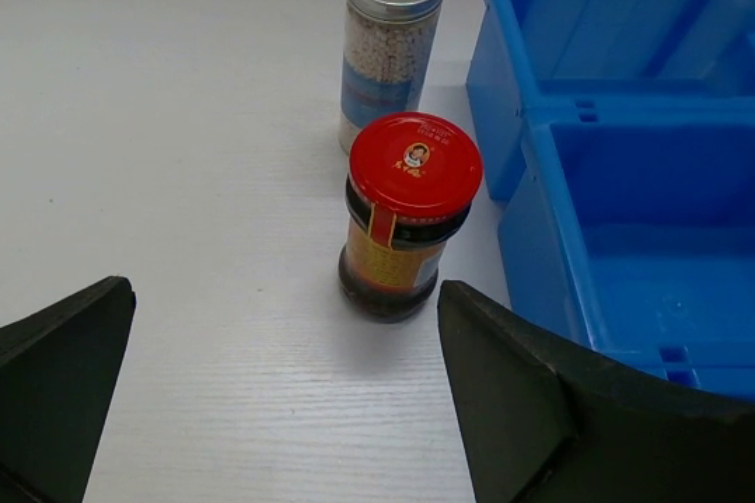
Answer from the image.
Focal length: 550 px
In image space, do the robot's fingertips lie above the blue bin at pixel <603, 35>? No.
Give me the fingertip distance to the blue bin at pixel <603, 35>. 42.1 cm.
